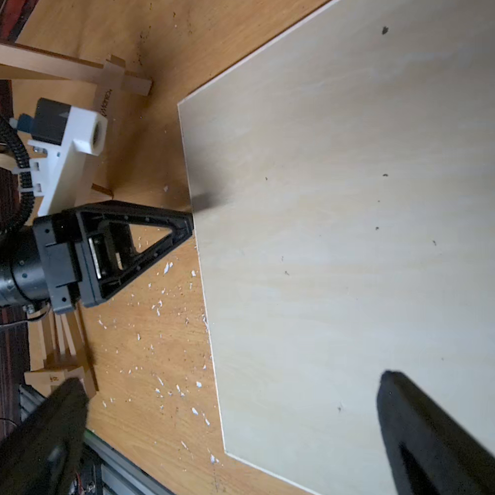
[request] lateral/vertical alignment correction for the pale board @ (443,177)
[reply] Right 11.2 centimeters and up 2.1 centimeters
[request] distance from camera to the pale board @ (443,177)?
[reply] 17.7 centimeters
